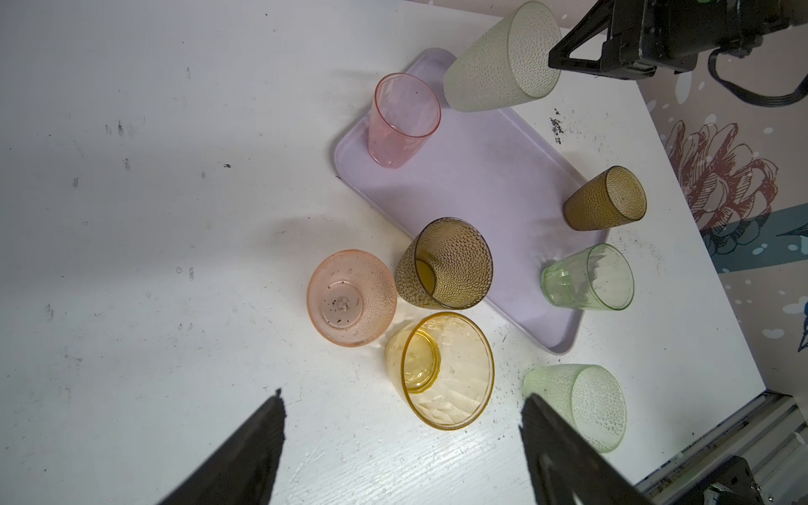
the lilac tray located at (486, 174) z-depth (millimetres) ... 409
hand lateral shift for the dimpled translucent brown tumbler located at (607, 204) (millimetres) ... right by 267
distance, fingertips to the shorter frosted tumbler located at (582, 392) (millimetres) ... 282
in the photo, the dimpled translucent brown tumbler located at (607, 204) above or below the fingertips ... above
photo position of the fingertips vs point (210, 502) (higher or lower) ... higher
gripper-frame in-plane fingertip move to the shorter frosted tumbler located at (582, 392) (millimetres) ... right by 186, down by 166
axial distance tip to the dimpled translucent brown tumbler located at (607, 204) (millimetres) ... 283
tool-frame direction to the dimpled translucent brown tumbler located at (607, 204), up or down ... down
